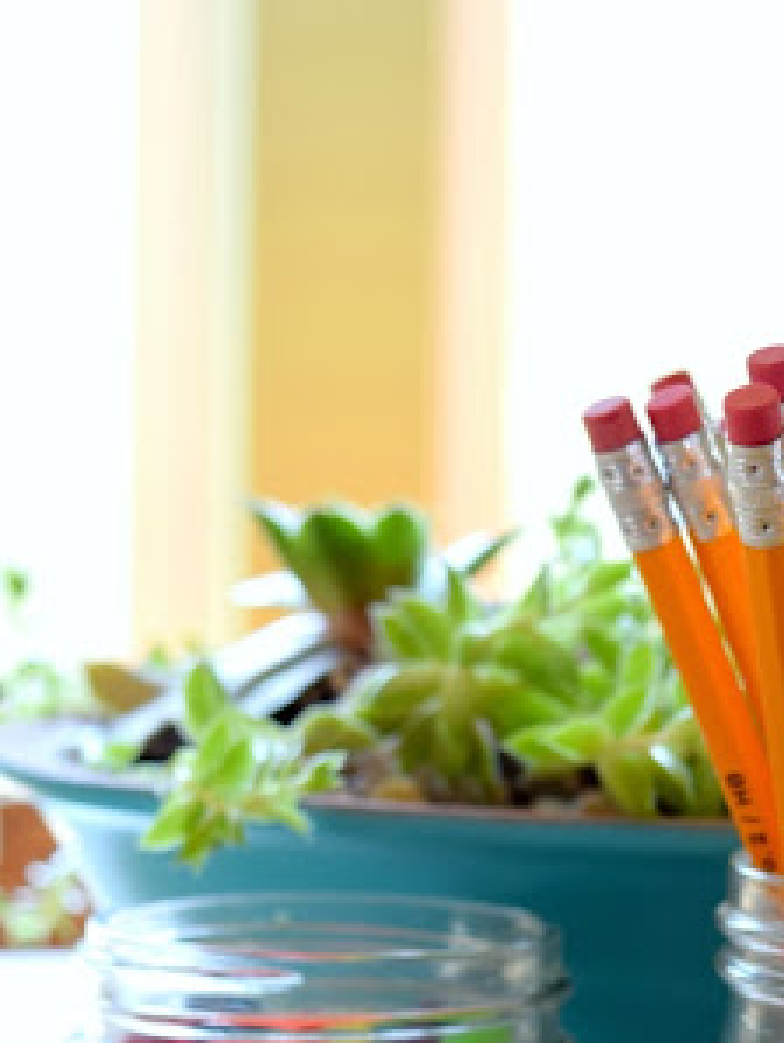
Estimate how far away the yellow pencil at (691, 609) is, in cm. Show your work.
Opposite edges: (599, 401), (777, 864)
Actual size across the view: about 8.9 cm
Apparent size = sqrt((777 - 599)^2 + (864 - 401)^2) = 496 px
Focal length: about 2540 px
Depth = focal length * actual size / apparent size = 2540 * 8.9 / 496 = 45.6 cm
